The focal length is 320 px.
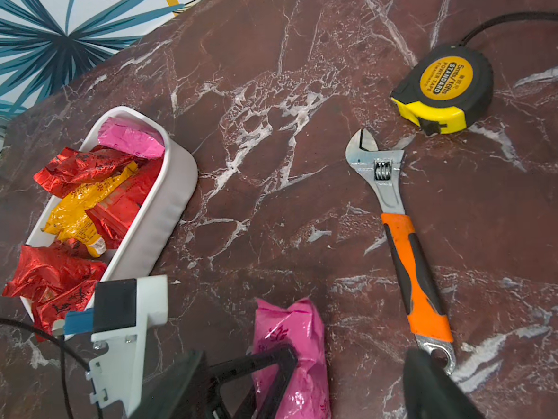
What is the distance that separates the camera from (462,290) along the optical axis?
247 mm

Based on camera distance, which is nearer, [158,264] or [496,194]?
[496,194]

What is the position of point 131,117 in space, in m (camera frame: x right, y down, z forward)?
(-0.182, -0.108, 0.404)

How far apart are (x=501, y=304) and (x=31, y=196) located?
2.311ft

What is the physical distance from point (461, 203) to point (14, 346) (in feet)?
2.017

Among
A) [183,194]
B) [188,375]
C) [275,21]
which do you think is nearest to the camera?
[188,375]

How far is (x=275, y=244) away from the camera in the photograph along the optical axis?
337mm

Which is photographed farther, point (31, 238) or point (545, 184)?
point (31, 238)

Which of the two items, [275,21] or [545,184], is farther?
[275,21]

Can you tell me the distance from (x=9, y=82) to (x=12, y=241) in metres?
0.305

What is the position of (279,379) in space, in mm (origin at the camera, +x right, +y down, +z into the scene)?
(2, 113, 240)

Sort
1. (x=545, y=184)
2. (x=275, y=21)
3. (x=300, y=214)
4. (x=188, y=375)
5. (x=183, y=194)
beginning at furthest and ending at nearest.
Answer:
(x=275, y=21) → (x=183, y=194) → (x=300, y=214) → (x=545, y=184) → (x=188, y=375)

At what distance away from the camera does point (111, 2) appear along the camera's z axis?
0.531 m

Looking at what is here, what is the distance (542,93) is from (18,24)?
754 millimetres

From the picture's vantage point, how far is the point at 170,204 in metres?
0.377

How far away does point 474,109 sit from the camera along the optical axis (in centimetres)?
24.3

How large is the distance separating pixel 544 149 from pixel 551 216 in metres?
0.052

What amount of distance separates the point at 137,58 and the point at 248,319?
1.495 feet

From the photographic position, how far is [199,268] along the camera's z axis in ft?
1.241

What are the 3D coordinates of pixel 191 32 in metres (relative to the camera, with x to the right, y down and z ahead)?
(-0.137, -0.260, 0.496)

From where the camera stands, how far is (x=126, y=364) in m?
0.221

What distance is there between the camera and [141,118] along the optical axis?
388 mm

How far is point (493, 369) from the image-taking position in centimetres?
22.8
